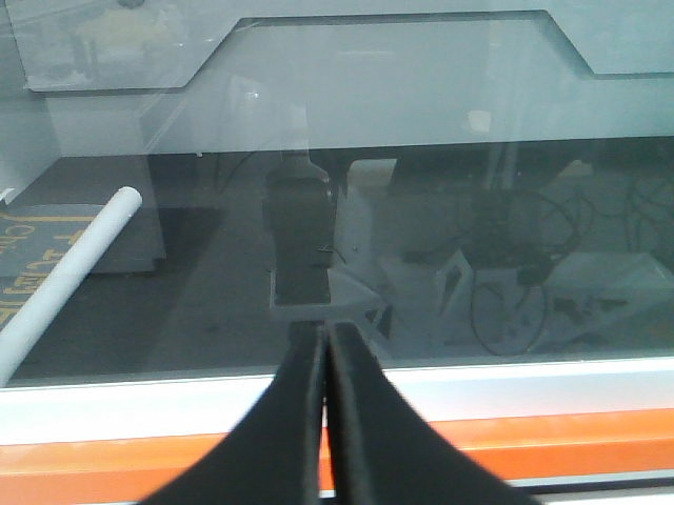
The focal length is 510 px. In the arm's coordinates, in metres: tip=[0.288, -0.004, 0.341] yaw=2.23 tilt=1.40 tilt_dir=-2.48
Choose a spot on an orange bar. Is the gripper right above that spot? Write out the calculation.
Orange bar: at (583, 444)
Where the gripper would land: (324, 474)
Offset right in the picture ≈ 0.150 m
Offset up in the picture ≈ 0.102 m
Picture right, in the arm's axes = (cos(yaw), sin(yaw)) = (cos(2.23), sin(2.23)) = (-0.612, 0.790)
Picture up, in the arm's axes = (-sin(yaw), cos(yaw)) = (-0.790, -0.612)
Move = offset right × picture right + offset up × picture up = 0.150 × (-0.612, 0.790) + 0.102 × (-0.790, -0.612) = (-0.172, 0.056) m
Target = tip + move = (0.288, -0.004) + (-0.172, 0.056) = (0.116, 0.052) m
Distance to move = √((-0.172)² + 0.056²) = 0.181 m
Lined up (within 0.02 m)? 0.181 ≥ 0.02, so no
